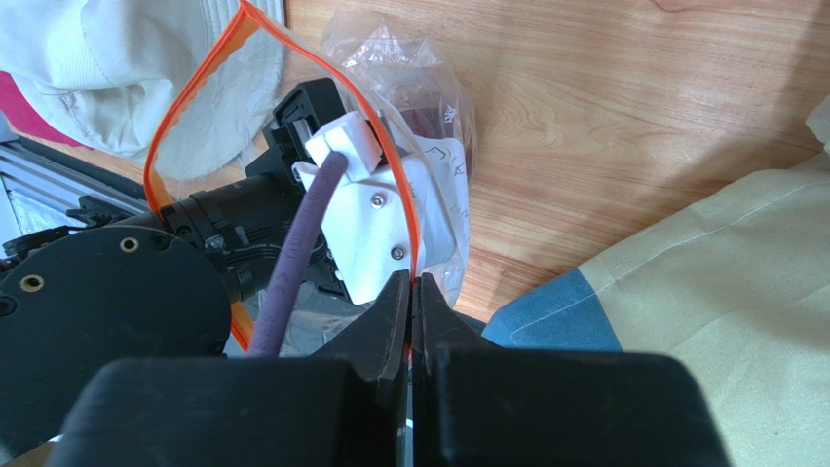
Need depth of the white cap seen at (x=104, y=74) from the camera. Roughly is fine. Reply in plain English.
About 29 cm from the camera.
